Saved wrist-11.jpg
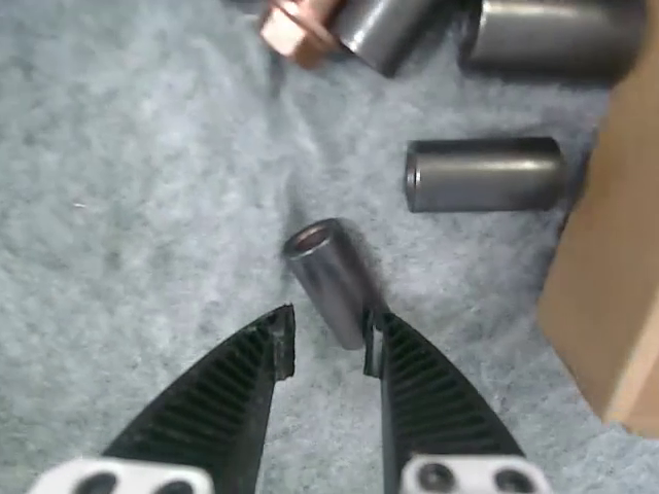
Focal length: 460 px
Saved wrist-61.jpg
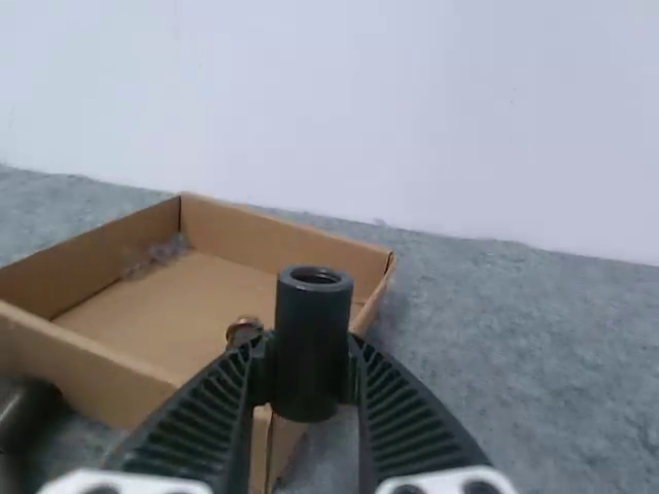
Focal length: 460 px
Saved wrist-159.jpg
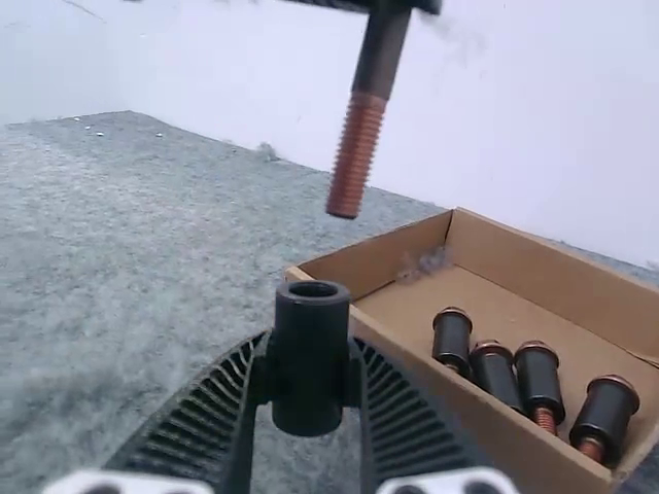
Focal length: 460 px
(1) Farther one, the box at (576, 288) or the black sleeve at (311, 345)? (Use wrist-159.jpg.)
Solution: The box.
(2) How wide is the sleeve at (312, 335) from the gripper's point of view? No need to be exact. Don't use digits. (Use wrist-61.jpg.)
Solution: Nineteen millimetres.
